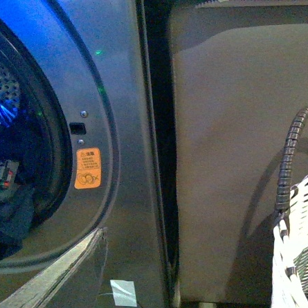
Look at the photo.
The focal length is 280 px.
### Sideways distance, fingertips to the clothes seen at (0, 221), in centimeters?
Estimate: 27.2 cm left.

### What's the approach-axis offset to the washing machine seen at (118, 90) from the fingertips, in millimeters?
210 mm more.

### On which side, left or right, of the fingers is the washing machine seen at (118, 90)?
Easy: left.

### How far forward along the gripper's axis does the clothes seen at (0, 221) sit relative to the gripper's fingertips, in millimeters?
Something like 214 mm.

